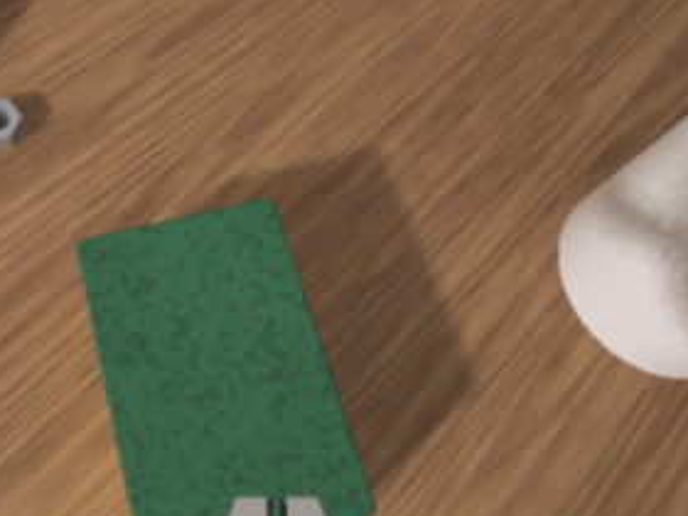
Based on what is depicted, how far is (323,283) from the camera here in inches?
10.28

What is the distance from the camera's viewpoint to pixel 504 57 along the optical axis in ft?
1.038

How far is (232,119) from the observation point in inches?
10.85

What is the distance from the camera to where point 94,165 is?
25.6cm

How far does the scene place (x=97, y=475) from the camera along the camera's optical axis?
0.223 metres

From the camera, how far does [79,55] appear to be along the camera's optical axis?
0.885ft

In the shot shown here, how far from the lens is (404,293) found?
10.52 inches

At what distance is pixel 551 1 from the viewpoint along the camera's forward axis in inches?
13.17

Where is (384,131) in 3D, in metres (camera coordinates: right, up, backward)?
(0.016, 0.050, -0.289)
